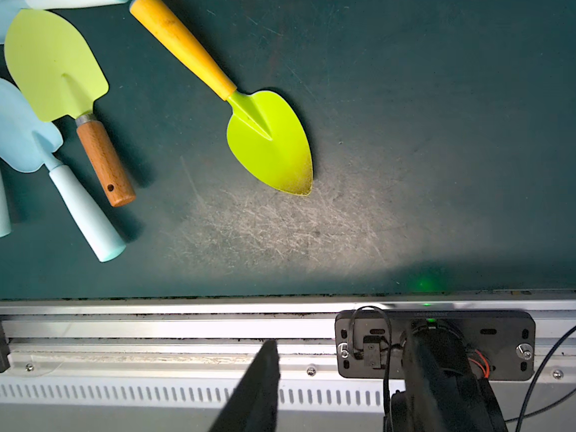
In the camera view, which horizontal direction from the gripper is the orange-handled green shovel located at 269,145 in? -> left
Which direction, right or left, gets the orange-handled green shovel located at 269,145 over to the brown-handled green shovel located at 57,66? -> left
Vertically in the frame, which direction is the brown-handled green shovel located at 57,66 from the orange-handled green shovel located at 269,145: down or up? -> up
